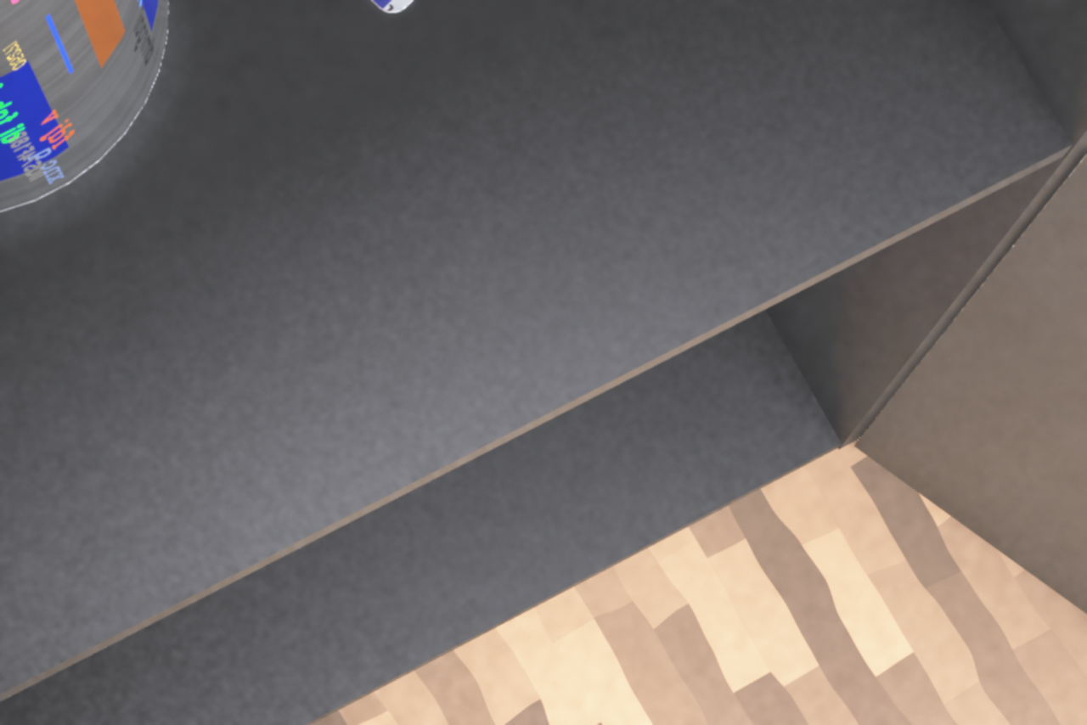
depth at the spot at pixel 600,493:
676 mm
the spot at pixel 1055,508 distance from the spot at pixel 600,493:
129 mm
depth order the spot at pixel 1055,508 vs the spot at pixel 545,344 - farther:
the spot at pixel 1055,508
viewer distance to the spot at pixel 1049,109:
431 mm
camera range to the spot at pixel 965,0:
435 mm
